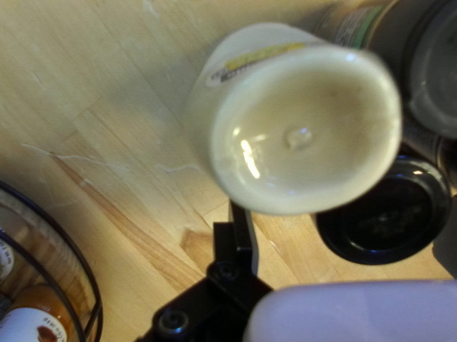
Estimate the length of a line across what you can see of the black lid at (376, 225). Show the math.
Actual size ≈ 4.3 cm
Endpoints: (336, 254), (443, 179)
Apparent size = √((443 - 336)² + (254 - 179)²) = 131 px
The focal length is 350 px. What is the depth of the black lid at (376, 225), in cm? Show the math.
Depth = focal length × actual size / apparent size = 350 × 4.3 / 131 = 11.5 cm
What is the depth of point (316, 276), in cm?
26.1
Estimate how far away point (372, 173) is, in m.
0.082
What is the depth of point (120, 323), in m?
0.290
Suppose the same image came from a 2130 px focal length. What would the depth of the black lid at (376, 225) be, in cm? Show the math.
Depth = focal length × actual size / apparent size = 2130 × 4.3 / 131 = 69.9 cm
